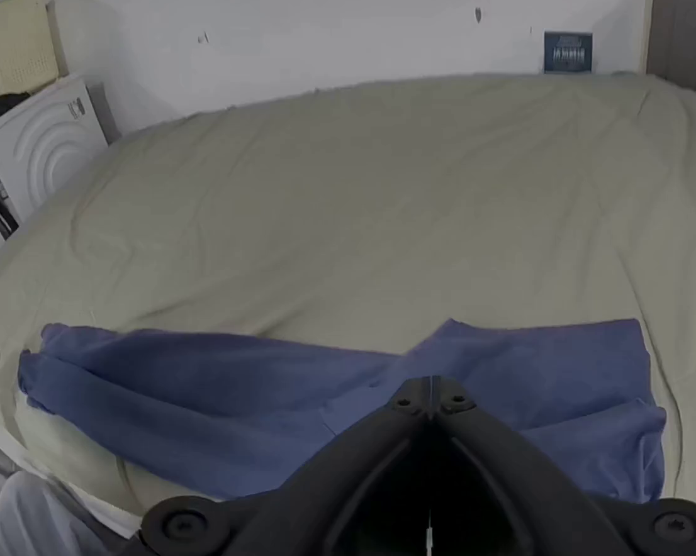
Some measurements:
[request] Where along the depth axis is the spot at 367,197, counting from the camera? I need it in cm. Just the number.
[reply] 48.5
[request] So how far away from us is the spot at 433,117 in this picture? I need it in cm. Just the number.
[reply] 66.4
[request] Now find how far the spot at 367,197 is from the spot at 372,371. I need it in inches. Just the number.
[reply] 10.6
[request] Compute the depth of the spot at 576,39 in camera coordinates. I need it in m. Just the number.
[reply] 0.811
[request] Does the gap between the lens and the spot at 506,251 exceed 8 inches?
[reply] yes
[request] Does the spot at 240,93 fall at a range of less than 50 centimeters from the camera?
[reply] no
